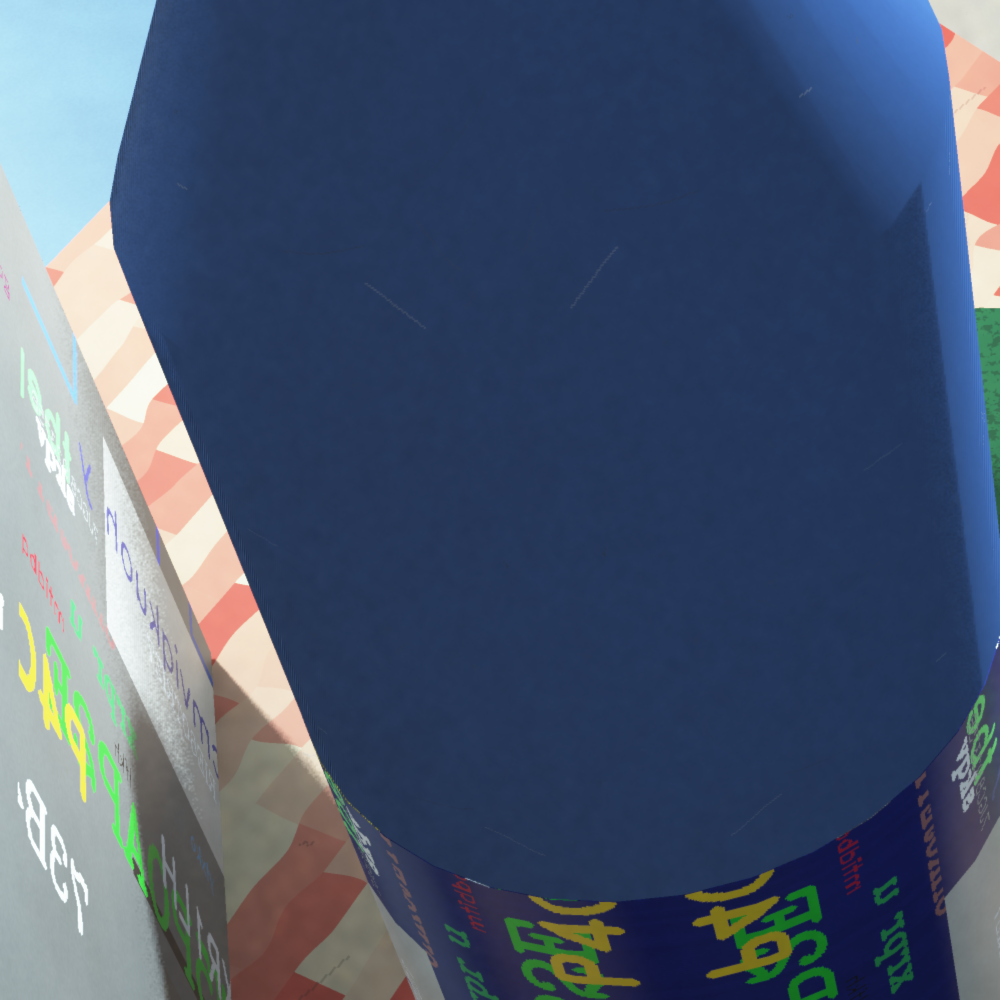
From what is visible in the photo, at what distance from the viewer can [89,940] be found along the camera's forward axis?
40.9 centimetres

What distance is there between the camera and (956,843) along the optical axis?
1.079ft

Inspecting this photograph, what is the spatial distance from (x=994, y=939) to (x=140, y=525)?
0.220 meters

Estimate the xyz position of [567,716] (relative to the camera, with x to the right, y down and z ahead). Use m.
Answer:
(0.007, 0.023, 0.287)

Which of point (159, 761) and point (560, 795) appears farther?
point (159, 761)

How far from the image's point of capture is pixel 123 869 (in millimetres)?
441

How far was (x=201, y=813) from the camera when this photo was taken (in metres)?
0.515

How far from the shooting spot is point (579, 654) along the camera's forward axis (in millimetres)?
280

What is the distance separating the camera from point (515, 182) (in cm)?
24.8

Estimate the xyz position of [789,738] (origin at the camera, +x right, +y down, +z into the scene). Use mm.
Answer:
(31, 25, 295)

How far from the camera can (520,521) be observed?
26.6 cm

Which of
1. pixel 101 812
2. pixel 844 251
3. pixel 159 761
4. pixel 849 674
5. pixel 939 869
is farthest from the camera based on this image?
pixel 159 761

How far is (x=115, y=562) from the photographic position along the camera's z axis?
489 millimetres

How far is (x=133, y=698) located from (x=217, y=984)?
5.6cm

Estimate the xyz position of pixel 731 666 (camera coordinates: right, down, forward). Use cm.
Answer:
(2.4, 1.7, 28.5)

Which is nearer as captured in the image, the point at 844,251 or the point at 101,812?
the point at 844,251

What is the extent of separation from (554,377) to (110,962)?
0.638 ft

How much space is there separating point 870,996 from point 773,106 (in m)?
0.126

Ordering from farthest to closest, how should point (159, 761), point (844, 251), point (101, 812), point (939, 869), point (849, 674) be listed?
1. point (159, 761)
2. point (101, 812)
3. point (939, 869)
4. point (849, 674)
5. point (844, 251)

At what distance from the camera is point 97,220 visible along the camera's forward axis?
670mm

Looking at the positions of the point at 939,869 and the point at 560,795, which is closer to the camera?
the point at 560,795

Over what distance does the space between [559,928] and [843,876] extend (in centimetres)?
3.3
